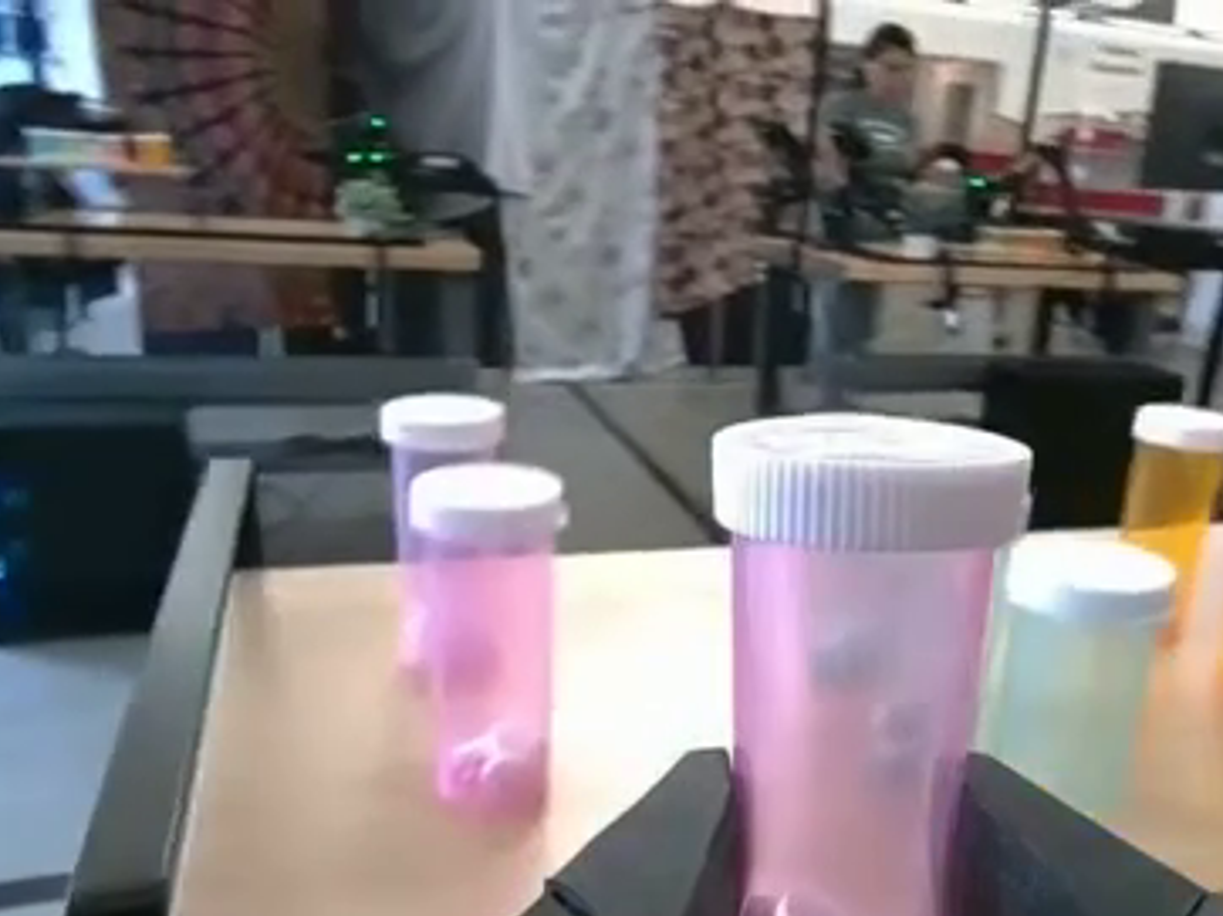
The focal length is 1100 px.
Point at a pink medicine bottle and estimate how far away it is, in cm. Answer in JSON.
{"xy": [491, 518], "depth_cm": 18.6}
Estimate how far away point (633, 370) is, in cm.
462.7
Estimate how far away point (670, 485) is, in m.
3.68
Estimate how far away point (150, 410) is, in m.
2.38
